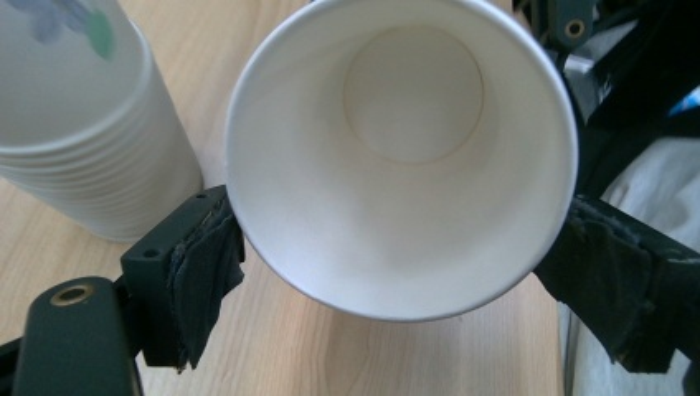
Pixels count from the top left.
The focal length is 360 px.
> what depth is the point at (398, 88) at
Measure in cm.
roughly 11.4 centimetres
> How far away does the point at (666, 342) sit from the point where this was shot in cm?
roughly 6.9 centimetres
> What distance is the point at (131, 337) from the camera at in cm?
roughly 6.7 centimetres
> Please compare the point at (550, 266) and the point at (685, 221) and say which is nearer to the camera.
the point at (550, 266)
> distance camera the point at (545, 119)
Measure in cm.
roughly 7.1 centimetres
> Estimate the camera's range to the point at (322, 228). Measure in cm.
roughly 9.4 centimetres
